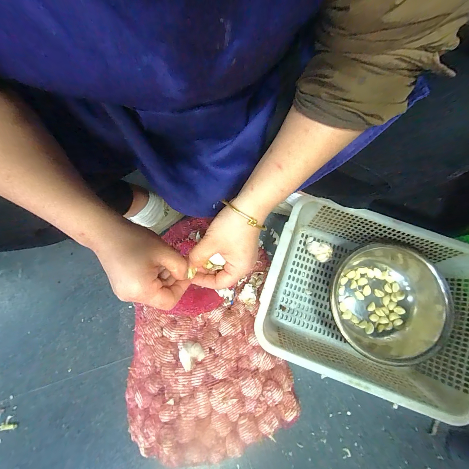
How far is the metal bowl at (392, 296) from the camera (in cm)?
58.7
